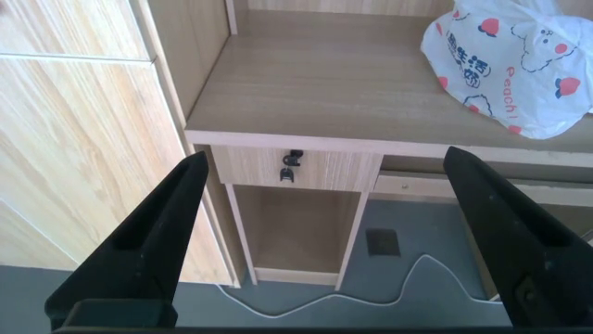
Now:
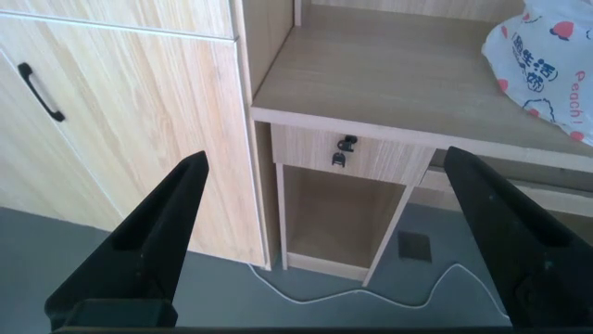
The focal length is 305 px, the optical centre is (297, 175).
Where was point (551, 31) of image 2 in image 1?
[479, 28]
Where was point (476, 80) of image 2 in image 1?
[418, 78]
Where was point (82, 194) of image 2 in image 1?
[16, 236]
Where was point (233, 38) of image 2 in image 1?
[150, 59]
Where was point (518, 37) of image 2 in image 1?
[451, 34]
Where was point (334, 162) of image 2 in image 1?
[282, 178]
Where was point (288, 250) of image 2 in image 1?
[255, 265]
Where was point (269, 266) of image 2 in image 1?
[237, 284]
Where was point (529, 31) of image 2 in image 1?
[460, 28]
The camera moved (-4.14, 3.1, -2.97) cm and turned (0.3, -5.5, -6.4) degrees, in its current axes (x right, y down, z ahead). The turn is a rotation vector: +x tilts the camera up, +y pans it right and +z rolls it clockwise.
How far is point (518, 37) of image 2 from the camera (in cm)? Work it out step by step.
Same point in image 1: (451, 34)
Lens distortion: small
With the camera's turn undone = (451, 34) rotated by (-0.3, 5.5, 6.4) degrees = (505, 48)
Parallax in x = 505 − 518 = -13 px
Pixels from centre = 505 − 297 = 208 px
Depth = (focal length × move right − pixels from centre × move ahead) / parallax = (305 × (-4.14) − 208 × (-2.97)) / (-13) = (-1262.7 − (-617.76)) / (-13) = -644.94 / (-13) = 49.6 cm
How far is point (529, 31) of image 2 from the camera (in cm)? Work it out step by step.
Same point in image 1: (460, 28)
Lens distortion: small
With the camera's turn undone = (460, 28) rotated by (-0.3, 5.5, 6.4) degrees = (516, 43)
Parallax in x = 516 − 529 = -13 px
Pixels from centre = 516 − 297 = 219 px
Depth = (focal length × move right − pixels from centre × move ahead) / parallax = (305 × (-4.14) − 219 × (-2.97)) / (-13) = (-1262.7 − (-650.43)) / (-13) = -612.27 / (-13) = 47.1 cm
